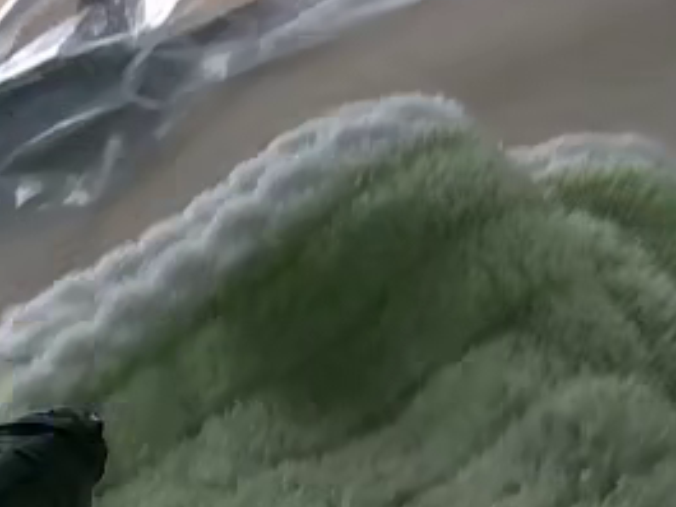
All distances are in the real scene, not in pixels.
> How far from the spot at pixel (75, 368) is the spot at pixel (225, 393)?
1.9 cm
> Please compare the spot at pixel (75, 368) and the spot at pixel (547, 485) and say which is nearer to the camera.
The spot at pixel (547, 485)
> does the spot at pixel (664, 414) exceed 6 cm in distance from the camera
Yes or no?
Yes
> What depth would a depth sensor at the camera report for the spot at pixel (274, 329)?
11.5 cm
> What's the straight distance from the spot at pixel (274, 329) over to the spot at pixel (664, 340)?
4.2 cm
> How much distance separates the camera from the spot at pixel (225, 393)?
11.7 cm
> Say which is nearer to the lens: the spot at pixel (633, 156) or the spot at pixel (664, 340).
The spot at pixel (664, 340)
